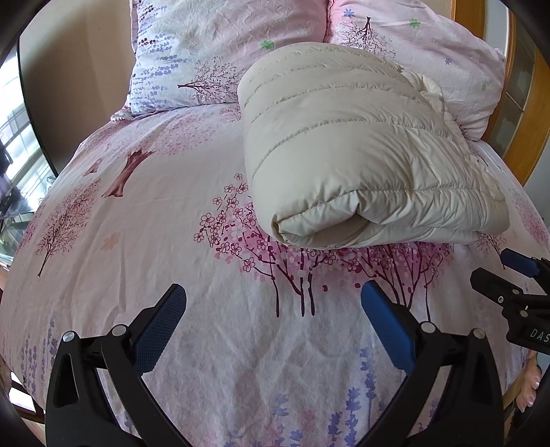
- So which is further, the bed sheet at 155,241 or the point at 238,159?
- the point at 238,159
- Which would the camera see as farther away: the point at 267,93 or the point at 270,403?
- the point at 267,93
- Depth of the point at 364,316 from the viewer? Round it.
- 12 cm
